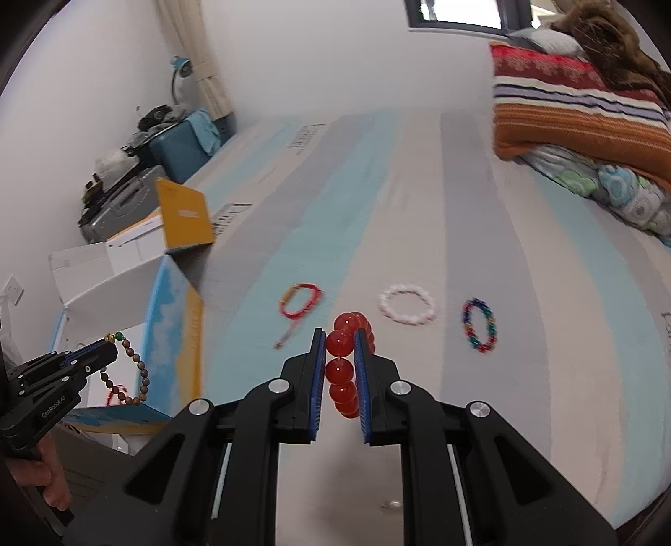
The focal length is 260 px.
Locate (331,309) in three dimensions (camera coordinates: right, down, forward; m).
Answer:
(-0.015, 0.049, 0.355)

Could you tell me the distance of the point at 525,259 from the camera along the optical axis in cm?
35.9

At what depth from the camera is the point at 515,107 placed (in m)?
0.500

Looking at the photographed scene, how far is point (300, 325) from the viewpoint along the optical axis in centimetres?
34.2

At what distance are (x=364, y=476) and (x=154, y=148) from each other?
1316 millimetres

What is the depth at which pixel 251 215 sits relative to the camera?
593 millimetres

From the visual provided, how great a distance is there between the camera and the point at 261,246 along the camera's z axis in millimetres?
491

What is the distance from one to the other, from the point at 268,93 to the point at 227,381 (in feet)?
4.240

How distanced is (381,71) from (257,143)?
62.4 centimetres

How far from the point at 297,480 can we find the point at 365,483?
71 millimetres

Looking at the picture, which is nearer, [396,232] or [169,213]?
[169,213]

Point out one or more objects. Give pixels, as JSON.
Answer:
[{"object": "red bead bracelet", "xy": [344, 370]}, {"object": "multicoloured bracelet", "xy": [480, 324]}]

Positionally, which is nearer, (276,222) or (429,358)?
(429,358)

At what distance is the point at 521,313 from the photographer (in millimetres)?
295

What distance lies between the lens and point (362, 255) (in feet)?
1.399

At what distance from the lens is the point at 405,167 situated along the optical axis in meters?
0.646

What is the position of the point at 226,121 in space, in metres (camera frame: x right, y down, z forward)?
(-0.647, -0.851, 1.155)

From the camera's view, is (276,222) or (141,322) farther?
(276,222)
